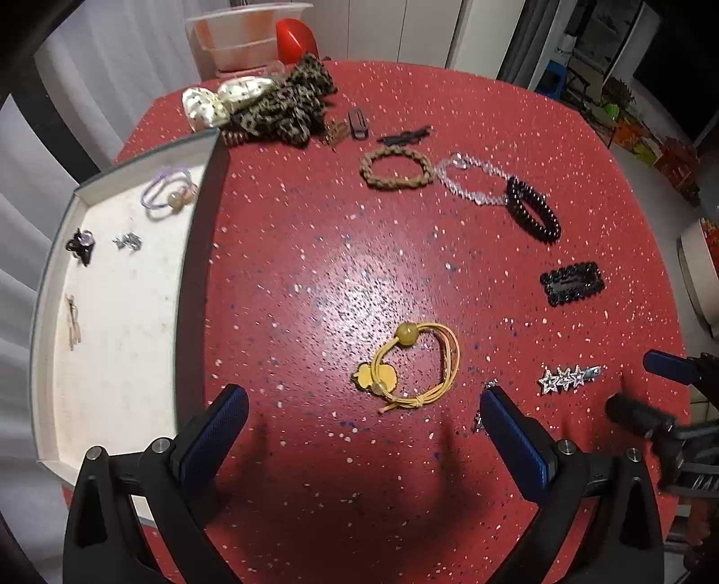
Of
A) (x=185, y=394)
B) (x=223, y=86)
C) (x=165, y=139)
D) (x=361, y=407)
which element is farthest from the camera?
(x=165, y=139)

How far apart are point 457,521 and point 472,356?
0.111 meters

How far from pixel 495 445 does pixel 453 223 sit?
0.517 ft

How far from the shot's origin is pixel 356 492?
136mm

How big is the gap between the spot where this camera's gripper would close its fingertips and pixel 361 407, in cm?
3.1

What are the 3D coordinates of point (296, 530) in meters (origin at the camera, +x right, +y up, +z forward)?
(-0.040, -0.136, 0.125)

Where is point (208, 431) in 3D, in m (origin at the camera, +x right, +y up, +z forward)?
(-0.050, -0.041, 0.074)

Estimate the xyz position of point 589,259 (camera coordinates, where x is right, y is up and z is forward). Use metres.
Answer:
(0.217, 0.045, 0.195)

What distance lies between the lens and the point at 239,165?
206 mm

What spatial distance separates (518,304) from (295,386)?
159 millimetres

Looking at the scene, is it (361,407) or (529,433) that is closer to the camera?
(529,433)

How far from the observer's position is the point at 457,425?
0.492ft

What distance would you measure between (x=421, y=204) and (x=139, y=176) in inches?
10.78

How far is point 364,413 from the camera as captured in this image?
0.151 m

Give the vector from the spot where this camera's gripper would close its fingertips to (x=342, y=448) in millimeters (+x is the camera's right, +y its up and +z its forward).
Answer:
(-11, -46, 14)

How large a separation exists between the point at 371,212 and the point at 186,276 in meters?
0.133

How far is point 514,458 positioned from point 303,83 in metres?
0.326

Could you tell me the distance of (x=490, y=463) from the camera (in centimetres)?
14.2

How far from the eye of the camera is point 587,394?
0.157m

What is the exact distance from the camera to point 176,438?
6.6cm

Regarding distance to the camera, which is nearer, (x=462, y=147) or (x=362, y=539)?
(x=362, y=539)

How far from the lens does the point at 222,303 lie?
0.167 metres

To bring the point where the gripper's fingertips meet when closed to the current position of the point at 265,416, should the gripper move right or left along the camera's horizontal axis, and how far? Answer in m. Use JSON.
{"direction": "left", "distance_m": 0.056}

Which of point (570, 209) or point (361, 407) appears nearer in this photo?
point (361, 407)

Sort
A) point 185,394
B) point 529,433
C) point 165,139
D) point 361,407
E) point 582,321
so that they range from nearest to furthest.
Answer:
point 529,433 < point 185,394 < point 361,407 < point 582,321 < point 165,139

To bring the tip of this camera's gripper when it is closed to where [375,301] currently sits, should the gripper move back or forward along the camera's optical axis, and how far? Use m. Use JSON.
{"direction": "forward", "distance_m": 0.041}

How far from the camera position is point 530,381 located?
0.523 ft
